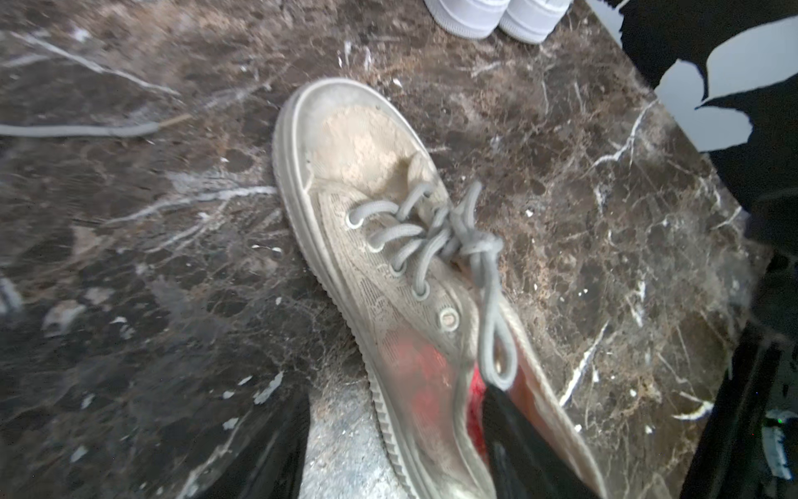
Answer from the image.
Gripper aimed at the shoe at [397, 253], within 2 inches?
Yes
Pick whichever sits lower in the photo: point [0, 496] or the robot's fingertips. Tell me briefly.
Point [0, 496] is lower in the photo.
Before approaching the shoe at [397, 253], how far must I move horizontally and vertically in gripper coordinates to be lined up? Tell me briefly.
You'd move 0.1 inches to the right and 1.1 inches up.
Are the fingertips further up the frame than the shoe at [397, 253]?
No.
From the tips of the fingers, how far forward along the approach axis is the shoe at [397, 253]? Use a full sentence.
The remaining forward travel before the fingers are even with the shoe at [397, 253] is 1.9 inches.
